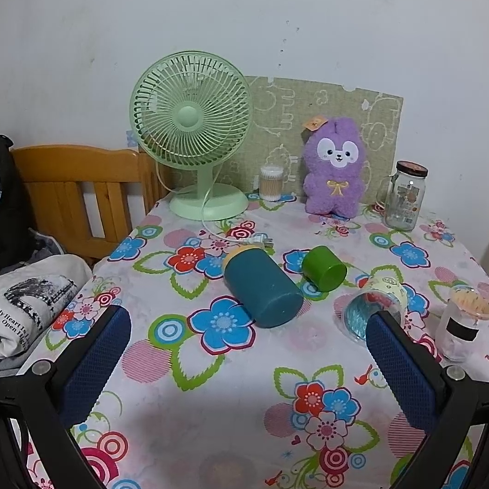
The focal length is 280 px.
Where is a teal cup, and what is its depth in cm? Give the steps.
Position in the image: (262, 285)
Endpoints: (239, 302), (281, 269)
Apparent span = √((281 − 239)² + (302 − 269)²) = 53 px
Physical span ≈ 6.5 cm
Distance = focal length × physical span / apparent span = 280 × 6.5 / 53 = 34.3 cm
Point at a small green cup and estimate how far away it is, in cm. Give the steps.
Position in the image: (323, 267)
Endpoints: (306, 254), (339, 286)
Apparent span = √((339 − 306)² + (286 − 254)²) = 46 px
Physical span ≈ 6.7 cm
Distance = focal length × physical span / apparent span = 280 × 6.7 / 46 = 40.8 cm
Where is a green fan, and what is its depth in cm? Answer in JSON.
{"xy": [193, 126], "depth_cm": 43.9}
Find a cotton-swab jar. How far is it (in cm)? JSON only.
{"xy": [272, 181], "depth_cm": 64.4}
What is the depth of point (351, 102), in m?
0.580
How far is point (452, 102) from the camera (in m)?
0.526
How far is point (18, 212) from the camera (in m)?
0.674
